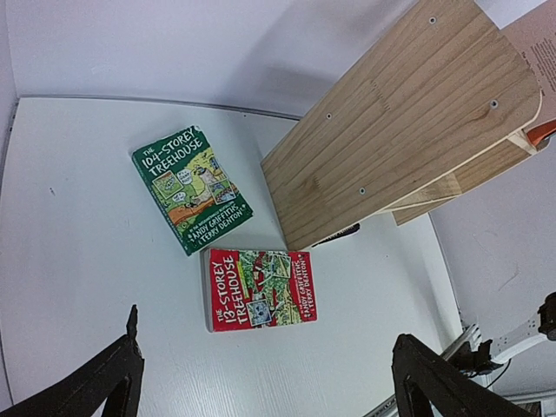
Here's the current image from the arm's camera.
Of point (x=199, y=391) and point (x=103, y=162), nearest the camera position is point (x=199, y=391).
In the depth comparison of point (x=516, y=232) and point (x=197, y=235), the closer one is point (x=197, y=235).
Of point (x=219, y=100) and point (x=360, y=38), the one with the larger depth is point (x=219, y=100).
Point (x=236, y=377) has a depth from the camera of 40.6 cm.
